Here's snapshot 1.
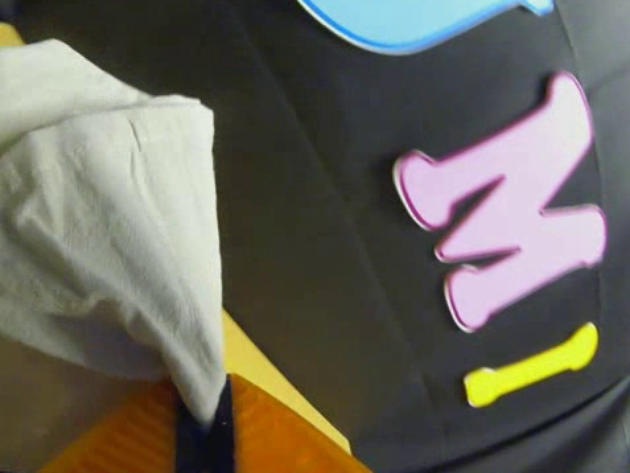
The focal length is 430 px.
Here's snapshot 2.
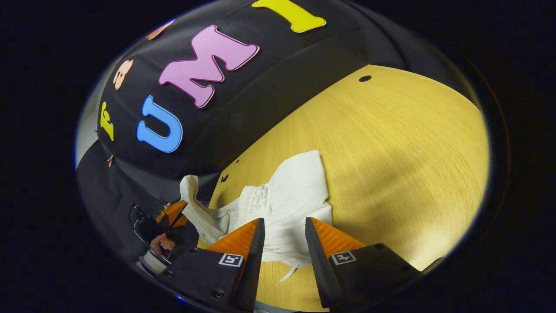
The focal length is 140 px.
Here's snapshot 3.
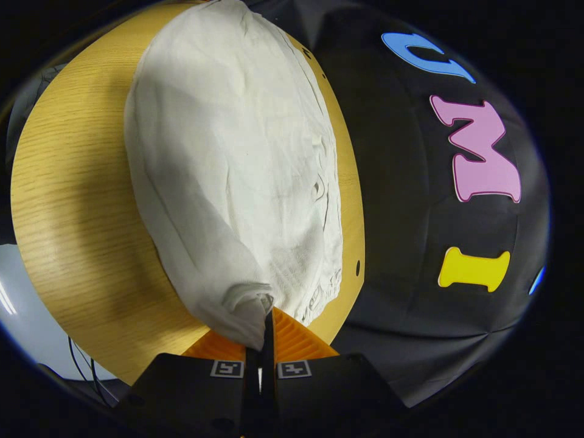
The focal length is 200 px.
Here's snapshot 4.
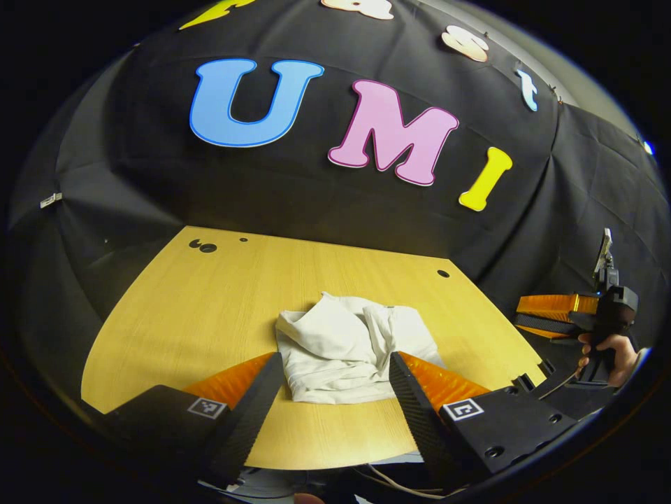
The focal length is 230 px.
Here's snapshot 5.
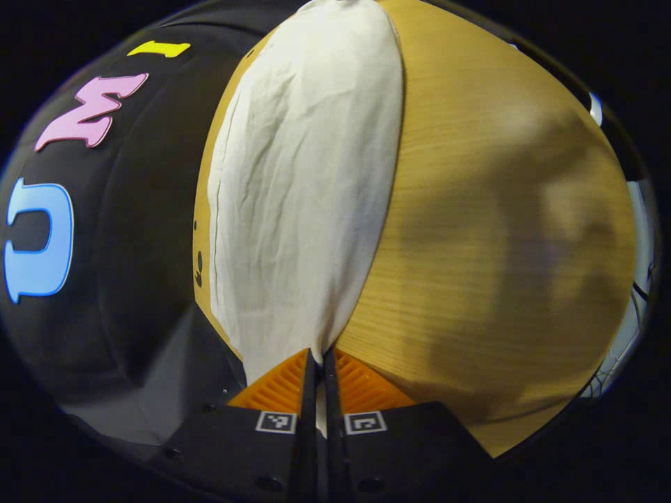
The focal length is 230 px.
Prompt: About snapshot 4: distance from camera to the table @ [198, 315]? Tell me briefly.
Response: It's about 39 cm away.

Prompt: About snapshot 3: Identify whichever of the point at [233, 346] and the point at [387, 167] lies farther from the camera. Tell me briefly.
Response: the point at [387, 167]

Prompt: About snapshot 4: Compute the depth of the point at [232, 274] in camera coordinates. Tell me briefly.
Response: Its depth is about 54 cm.

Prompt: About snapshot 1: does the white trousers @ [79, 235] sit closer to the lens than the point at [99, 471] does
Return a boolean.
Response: False

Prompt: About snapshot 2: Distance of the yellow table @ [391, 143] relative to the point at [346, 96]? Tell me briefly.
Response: About 28 cm, straight-line.

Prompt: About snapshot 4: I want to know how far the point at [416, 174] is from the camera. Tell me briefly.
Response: The camera is 58 cm from the point at [416, 174].

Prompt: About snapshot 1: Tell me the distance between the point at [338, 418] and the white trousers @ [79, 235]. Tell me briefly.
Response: Approximately 78 cm.

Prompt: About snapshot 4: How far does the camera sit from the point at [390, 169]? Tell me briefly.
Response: 57 cm, roughly.

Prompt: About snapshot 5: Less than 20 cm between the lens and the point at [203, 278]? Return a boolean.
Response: False

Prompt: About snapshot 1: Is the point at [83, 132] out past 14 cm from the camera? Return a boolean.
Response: False

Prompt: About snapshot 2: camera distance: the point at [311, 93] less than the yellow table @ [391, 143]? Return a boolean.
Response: False

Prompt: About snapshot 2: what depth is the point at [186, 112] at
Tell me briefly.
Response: The depth is 47 cm.

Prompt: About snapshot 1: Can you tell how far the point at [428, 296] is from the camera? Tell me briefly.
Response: Depth: 58 cm.

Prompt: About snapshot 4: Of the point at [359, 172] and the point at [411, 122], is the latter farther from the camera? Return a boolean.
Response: False

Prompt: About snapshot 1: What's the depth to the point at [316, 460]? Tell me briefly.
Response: About 9 cm from the camera.

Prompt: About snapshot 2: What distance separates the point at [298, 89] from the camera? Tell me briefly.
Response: It's roughly 51 cm from the lens.

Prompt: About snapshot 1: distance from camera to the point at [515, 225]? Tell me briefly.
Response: Approximately 51 cm.

